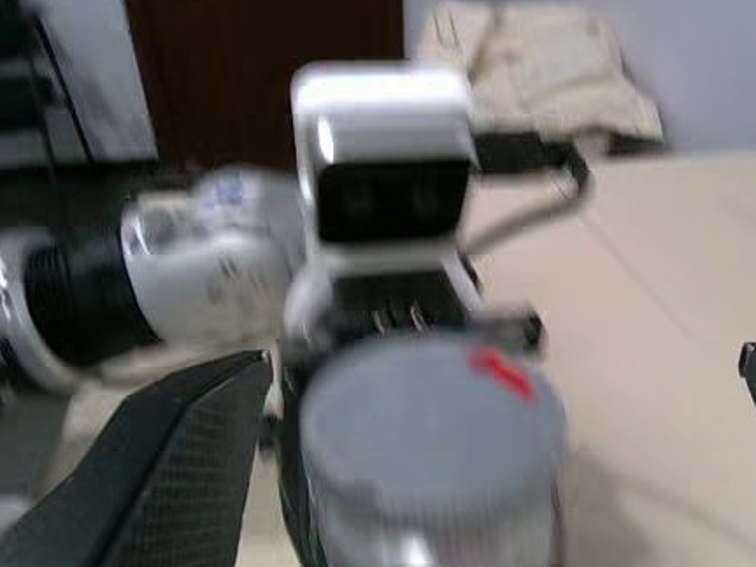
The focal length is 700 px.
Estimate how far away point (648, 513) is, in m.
0.365
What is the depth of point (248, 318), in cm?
26.3
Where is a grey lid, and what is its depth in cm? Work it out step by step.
Pixel: (421, 434)
Edges: (302, 428), (565, 428)
Size in the image = 565 - 302 = 263 px
Physical size ~ 4.6 cm
Distance = focal length * physical size / size in the image = 700 * 4.6 / 263 = 12.2 cm
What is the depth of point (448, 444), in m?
0.118
